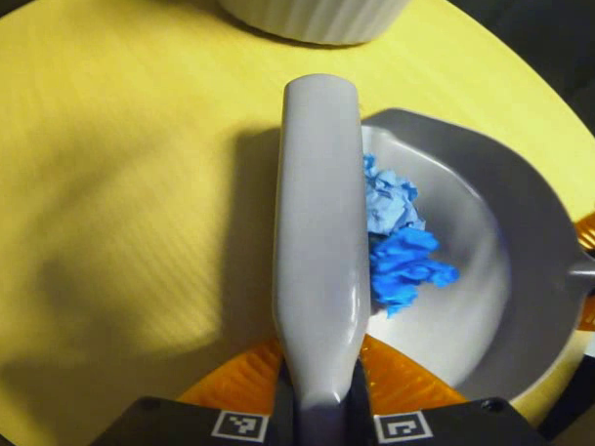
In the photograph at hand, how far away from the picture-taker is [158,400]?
0.076m

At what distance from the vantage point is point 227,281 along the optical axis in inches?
6.22

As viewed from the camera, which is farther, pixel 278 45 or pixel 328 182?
pixel 278 45

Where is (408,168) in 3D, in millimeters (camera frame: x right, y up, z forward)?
(72, 39, 189)

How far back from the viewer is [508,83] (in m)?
0.281

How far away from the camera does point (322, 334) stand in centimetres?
10.6

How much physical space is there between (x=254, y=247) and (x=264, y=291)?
27 millimetres

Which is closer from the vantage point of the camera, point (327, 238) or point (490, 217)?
point (327, 238)

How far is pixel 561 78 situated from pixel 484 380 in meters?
0.765

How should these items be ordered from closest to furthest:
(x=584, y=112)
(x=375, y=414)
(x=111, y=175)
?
(x=375, y=414) → (x=111, y=175) → (x=584, y=112)

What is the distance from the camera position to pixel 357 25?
19.6 centimetres

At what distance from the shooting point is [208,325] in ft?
0.490

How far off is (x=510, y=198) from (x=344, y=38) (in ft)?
0.625

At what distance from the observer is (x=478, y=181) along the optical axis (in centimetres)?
18.8

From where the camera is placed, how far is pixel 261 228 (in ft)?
0.557

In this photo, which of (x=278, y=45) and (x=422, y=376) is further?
(x=278, y=45)

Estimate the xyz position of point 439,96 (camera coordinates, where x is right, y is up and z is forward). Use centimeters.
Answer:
(12.6, 12.8, 23.8)

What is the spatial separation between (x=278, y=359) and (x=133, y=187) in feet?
0.412

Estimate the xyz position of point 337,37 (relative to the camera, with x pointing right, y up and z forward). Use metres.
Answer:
(0.029, 0.166, 0.205)

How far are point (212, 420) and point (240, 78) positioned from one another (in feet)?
0.717

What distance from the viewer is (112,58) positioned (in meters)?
0.176

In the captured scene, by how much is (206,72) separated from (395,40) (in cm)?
19.5

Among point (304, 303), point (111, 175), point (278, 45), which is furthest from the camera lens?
point (278, 45)
